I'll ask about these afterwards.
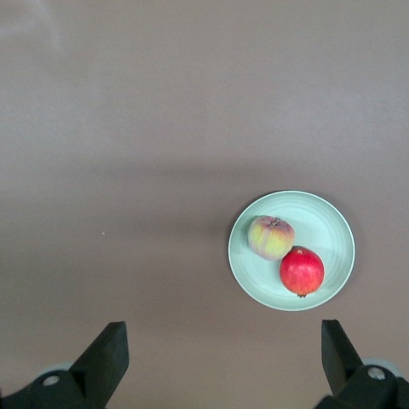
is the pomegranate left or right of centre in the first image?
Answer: right
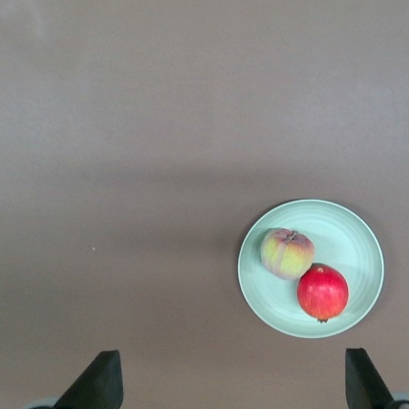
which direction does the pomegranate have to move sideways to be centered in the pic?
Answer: left
